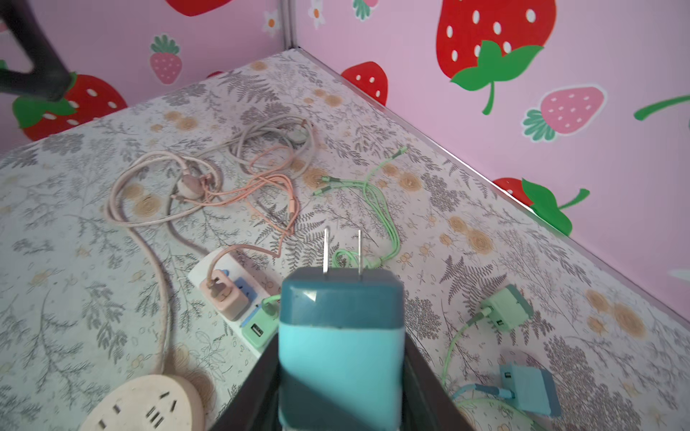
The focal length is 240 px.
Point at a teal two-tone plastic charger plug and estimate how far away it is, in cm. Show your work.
Pixel: (341, 336)
Edge pixels: (279, 328), (404, 333)
Size in pixels = sqrt((404 - 279)**2 + (333 - 328)**2) = 125 px
True size ~ 4.0 cm
Depth = focal length * true size / size in pixels = 240 * 4.0 / 125 = 7.7 cm
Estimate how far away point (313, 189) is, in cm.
41.9
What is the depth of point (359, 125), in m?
0.520
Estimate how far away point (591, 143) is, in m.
0.354
